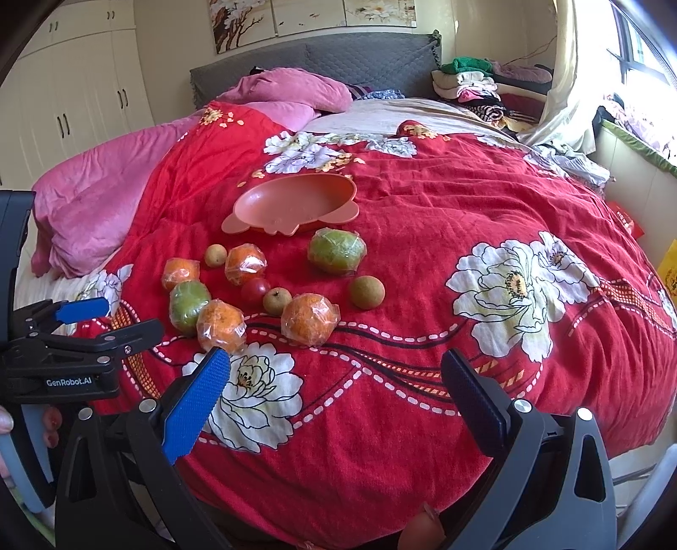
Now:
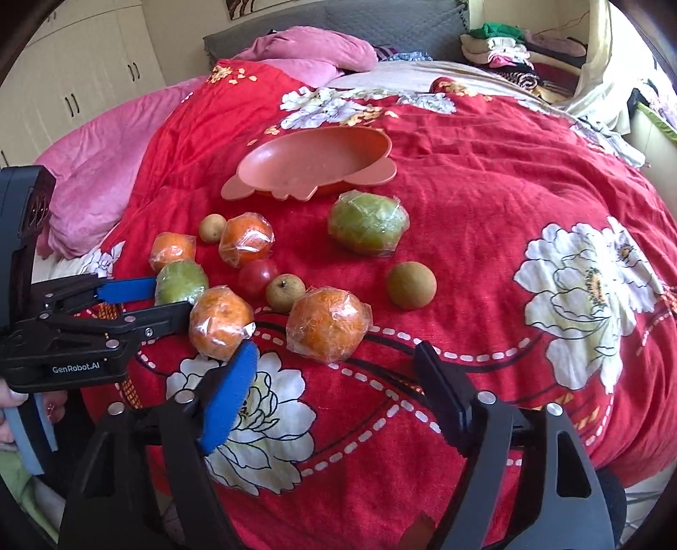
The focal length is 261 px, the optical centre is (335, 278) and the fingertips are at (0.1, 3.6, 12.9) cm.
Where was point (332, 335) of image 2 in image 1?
[312, 323]
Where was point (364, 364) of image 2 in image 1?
[335, 345]
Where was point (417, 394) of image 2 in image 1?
[374, 363]
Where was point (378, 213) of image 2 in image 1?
[343, 243]
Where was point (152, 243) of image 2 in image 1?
[162, 266]
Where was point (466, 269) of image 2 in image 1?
[408, 280]
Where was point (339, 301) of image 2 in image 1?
[317, 301]
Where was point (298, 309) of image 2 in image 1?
[288, 309]
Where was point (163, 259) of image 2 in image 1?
[174, 279]
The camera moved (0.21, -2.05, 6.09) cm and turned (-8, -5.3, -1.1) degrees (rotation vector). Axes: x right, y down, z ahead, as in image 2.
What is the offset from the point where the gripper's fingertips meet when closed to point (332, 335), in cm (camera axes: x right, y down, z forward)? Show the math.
Same point in image 1: (312, 323)
Lens distortion: small
Without the rotation = (312, 323) rotated by (8, 5.3, 1.1) degrees = (336, 286)
Disparity in y = 286 - 335 = -49 px
Pixels from centre = 286 - 278 = 8 px
Depth = (focal length × move down - pixels from centre × move ahead) / disparity = (261 × (-2.05) - 8 × 6.09) / (-49) = (-535.05 - 48.72) / (-49) = -583.77 / (-49) = 11.9 cm
Right of the camera = (x - centre x) × depth / focal length = (332 - 335) × 11.9 / 261 = -0.1 cm
Down from the camera = (y - centre y) × depth / focal length = (335 - 278) × 11.9 / 261 = 2.6 cm
Offset = (right, down, depth) - fingertips = (-0.1, 2.6, 11.9) - (0.1, 3.6, 12.9) = (-0.2, -1.0, -1.0) cm
Is that point where the fingertips would close? maybe
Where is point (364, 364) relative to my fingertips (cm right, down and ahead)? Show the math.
Same point in image 1: (335, 345)
Lens distortion: small
Without the rotation = (335, 345) rotated by (8, 5.3, 1.1) degrees = (358, 308)
Disparity in y = 308 - 364 = -56 px
Pixels from centre = 308 - 278 = 30 px
Depth = (focal length × move down - pixels from centre × move ahead) / disparity = (261 × (-2.05) - 30 × 6.09) / (-56) = (-535.05 - 182.7) / (-56) = -717.75 / (-56) = 12.8 cm
Right of the camera ≈ 1.5 cm
Down from the camera ≈ 4.4 cm
Offset = (right, down, depth) - fingertips = (1.5, 4.4, 12.8) - (0.1, 3.6, 12.9) = (1.4, 0.8, -0.1) cm
Is that point where the fingertips would close? yes
